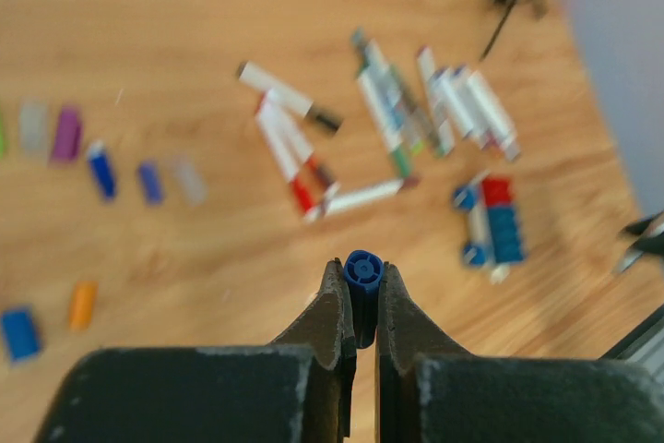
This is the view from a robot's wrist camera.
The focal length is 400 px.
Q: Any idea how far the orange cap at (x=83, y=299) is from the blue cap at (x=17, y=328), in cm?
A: 3.5cm
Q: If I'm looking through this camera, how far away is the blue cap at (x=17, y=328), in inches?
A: 9.3in
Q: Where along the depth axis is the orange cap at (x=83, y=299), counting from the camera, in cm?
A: 26.0cm
